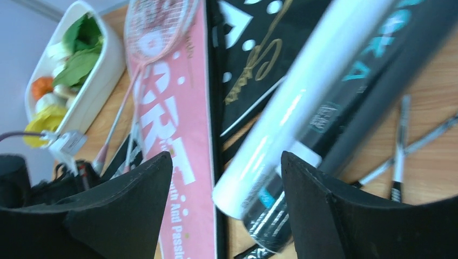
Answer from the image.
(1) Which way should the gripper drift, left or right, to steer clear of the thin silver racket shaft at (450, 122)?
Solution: left
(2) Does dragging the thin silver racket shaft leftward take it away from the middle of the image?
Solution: no
